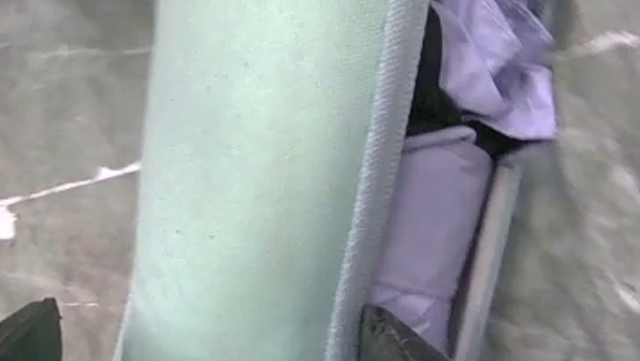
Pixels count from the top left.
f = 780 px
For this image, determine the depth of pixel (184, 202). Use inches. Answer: 5.9 inches
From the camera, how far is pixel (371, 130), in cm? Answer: 13.8 centimetres
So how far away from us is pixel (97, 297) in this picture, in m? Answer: 0.228 metres
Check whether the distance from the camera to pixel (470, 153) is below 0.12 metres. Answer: nope
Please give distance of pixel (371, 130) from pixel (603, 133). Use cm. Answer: 7.8 centimetres
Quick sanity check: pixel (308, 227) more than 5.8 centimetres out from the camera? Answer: yep
